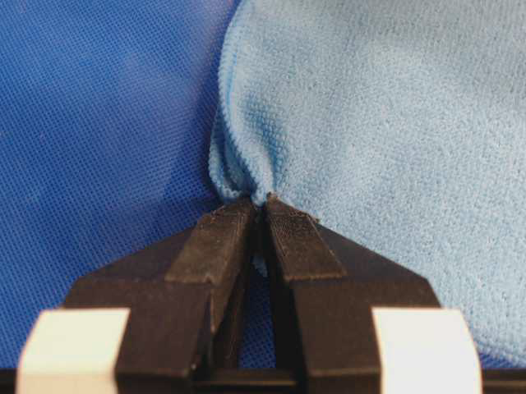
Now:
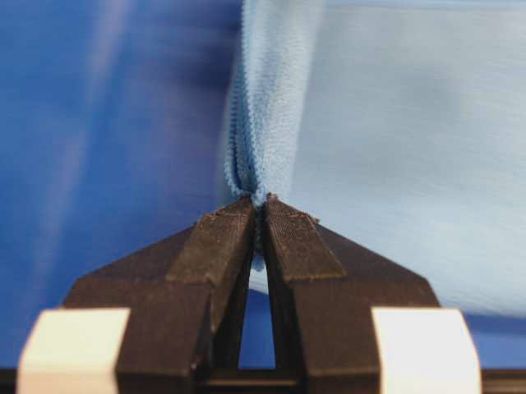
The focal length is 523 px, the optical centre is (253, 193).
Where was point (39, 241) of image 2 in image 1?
[113, 230]
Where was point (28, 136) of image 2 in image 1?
[114, 69]
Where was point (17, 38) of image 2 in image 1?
out of view
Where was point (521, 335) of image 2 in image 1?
out of view
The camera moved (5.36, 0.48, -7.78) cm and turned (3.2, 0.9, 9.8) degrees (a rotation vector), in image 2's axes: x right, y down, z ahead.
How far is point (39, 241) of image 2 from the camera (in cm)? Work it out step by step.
In image 1: (113, 230)
Lens distortion: small
With the camera's turn undone = (113, 230) rotated by (-3.2, -0.9, -9.8) degrees = (114, 284)
Parallax in x = 114 - 39 = 75 px
Pixels from centre = 114 - 253 = -139 px
Depth = (focal length * move right - pixels from centre * move ahead) / parallax = (523 * 5.36 - (-139) * (-7.78)) / 75 = (2803.28 - 1081.42) / 75 = 1721.86 / 75 = 23.0 cm
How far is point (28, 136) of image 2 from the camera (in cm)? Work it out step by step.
In image 1: (114, 69)
Lens distortion: small
With the camera's turn undone = (114, 69) rotated by (-3.2, -0.9, -9.8) degrees = (90, 125)
Parallax in x = 90 - 28 = 62 px
Pixels from centre = 90 - 253 = -163 px
Depth = (focal length * move right - pixels from centre * move ahead) / parallax = (523 * 5.36 - (-163) * (-7.78)) / 62 = (2803.28 - 1268.14) / 62 = 1535.14 / 62 = 24.8 cm
